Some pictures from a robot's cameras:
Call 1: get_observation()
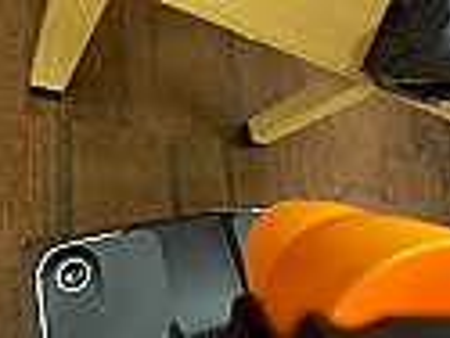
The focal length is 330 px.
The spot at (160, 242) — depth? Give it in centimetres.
65 cm

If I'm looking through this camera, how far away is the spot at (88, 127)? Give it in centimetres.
89 cm

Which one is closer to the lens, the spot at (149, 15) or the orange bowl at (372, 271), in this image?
the orange bowl at (372, 271)

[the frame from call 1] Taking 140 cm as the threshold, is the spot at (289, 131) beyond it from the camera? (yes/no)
no

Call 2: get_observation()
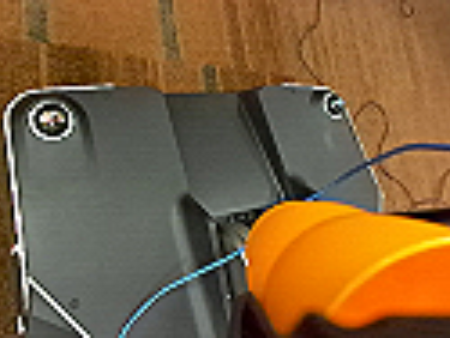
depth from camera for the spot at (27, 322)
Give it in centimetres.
35 cm

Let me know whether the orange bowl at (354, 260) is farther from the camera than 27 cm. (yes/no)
no

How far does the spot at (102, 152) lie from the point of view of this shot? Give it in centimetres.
45 cm

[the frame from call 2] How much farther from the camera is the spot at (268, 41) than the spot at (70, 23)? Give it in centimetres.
32 cm

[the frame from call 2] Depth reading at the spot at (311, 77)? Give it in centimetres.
113 cm

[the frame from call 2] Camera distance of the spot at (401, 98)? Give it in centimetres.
137 cm

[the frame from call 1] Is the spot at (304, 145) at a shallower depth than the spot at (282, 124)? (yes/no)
no

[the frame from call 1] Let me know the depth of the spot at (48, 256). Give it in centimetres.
54 cm

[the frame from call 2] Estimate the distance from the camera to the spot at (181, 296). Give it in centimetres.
42 cm

